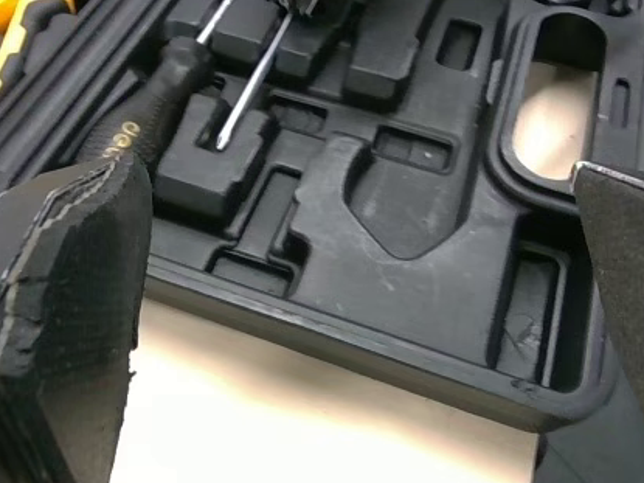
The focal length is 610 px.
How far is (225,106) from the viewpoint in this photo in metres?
0.223

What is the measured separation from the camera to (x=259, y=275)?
0.204 metres

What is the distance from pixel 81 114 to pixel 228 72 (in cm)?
6.1

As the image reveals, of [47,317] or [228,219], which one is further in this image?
[228,219]

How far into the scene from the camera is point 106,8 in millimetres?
234

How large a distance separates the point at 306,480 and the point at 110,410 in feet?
0.361

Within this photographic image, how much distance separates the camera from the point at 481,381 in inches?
6.51

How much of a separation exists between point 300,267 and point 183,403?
0.055 m

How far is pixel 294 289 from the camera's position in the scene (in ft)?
0.624

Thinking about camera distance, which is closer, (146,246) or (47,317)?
(47,317)

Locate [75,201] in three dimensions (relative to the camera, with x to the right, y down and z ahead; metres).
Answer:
(-0.030, -0.005, 0.073)

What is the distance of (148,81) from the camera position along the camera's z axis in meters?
0.224

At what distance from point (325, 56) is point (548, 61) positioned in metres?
0.097

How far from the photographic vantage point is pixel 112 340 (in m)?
0.078

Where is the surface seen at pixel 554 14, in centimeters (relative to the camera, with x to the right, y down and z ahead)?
(9.3, -9.1, 23.9)

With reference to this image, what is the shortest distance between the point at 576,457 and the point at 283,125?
6.15 inches

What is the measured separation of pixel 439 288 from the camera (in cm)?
18.7

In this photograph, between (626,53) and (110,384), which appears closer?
(110,384)

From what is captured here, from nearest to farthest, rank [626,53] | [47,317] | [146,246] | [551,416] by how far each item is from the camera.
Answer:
[47,317]
[146,246]
[551,416]
[626,53]

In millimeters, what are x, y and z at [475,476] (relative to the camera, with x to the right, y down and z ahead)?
(44, 66, 174)

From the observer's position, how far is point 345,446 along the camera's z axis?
0.179 m

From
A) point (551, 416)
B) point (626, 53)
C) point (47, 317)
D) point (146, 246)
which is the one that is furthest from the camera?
point (626, 53)

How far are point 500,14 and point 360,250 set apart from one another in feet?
0.465
